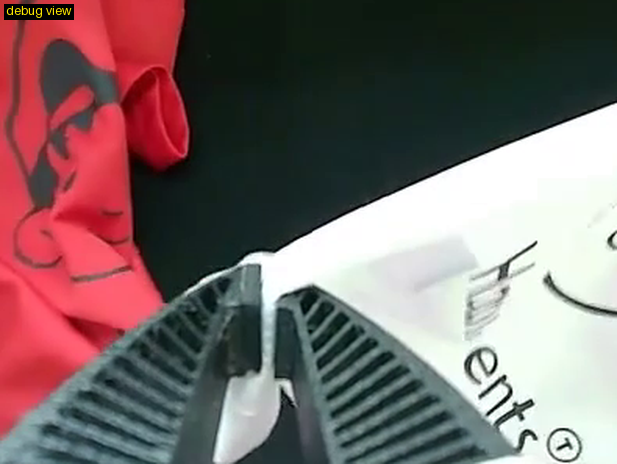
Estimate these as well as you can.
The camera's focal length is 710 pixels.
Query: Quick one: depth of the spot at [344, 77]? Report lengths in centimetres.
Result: Approx. 27.7 centimetres.
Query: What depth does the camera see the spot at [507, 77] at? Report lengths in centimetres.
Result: Approx. 26.3 centimetres.
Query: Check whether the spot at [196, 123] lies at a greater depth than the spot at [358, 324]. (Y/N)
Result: Y.
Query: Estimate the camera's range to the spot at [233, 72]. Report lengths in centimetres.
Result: Approx. 28.8 centimetres.
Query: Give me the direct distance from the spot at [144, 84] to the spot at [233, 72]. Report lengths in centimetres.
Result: Approx. 3.7 centimetres.
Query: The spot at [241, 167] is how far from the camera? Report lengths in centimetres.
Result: Approx. 28.4 centimetres.
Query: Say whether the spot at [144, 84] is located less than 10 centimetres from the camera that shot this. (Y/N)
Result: N.
